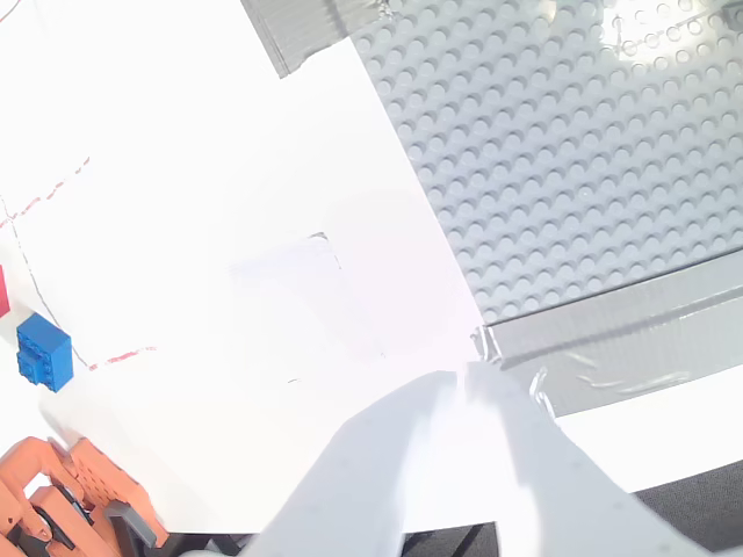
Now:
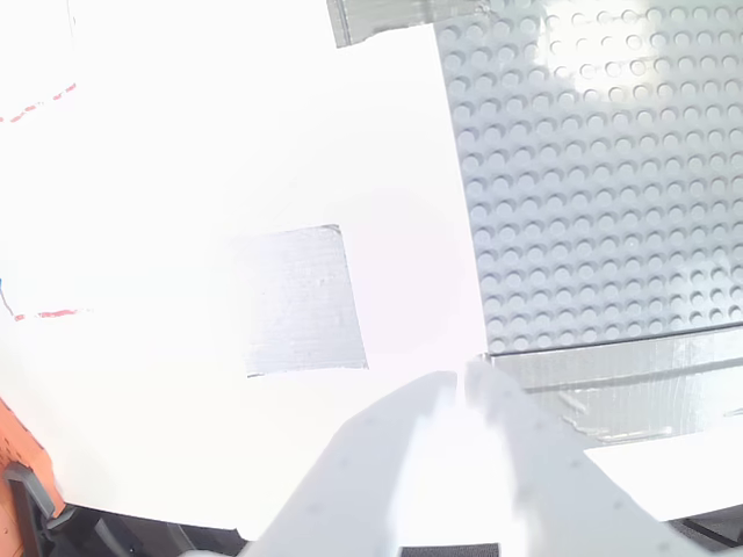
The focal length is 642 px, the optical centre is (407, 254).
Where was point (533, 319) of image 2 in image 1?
[517, 286]
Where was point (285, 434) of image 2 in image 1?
[332, 431]
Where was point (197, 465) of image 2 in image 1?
[268, 473]
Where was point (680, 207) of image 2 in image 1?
[627, 146]
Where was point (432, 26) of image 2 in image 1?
[349, 39]
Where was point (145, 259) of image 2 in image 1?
[180, 295]
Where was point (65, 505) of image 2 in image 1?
[168, 534]
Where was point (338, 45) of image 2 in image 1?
[280, 76]
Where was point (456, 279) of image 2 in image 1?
[435, 260]
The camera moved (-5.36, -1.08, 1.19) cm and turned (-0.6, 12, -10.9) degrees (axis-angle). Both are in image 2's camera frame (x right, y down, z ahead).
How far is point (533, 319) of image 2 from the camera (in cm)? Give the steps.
Same point in image 1: (517, 286)
Lens distortion: small
Corrected for the turn = (517, 286) rotated by (0.6, -12, 10.9) degrees = (375, 286)
Parallax in x = 375 - 533 = -158 px
Pixels from centre = 375 - 407 = -32 px
Depth = (focal length * move right - pixels from centre * move ahead) / parallax = (642 * (-5.36) - (-32) * 1.19) / (-158) = (-3441.12 - (-38.08)) / (-158) = -3403.04 / (-158) = 21.5 cm
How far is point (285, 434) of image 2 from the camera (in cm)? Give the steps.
Same point in image 1: (332, 431)
Lens distortion: too large to triangulate
Depth ~ 24.9 cm
